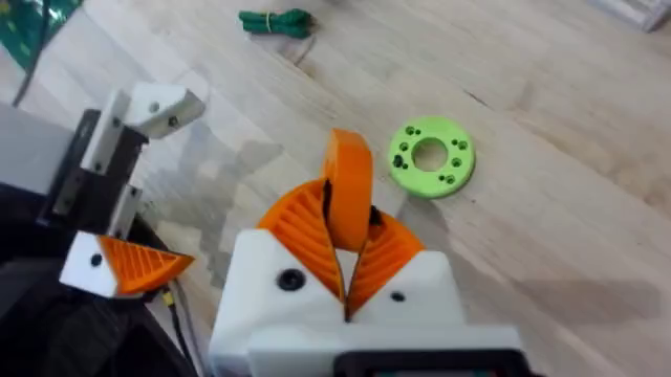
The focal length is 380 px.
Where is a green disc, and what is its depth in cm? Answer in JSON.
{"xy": [430, 184], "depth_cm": 39.4}
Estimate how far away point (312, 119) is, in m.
0.472
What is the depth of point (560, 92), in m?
0.395
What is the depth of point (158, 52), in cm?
57.0
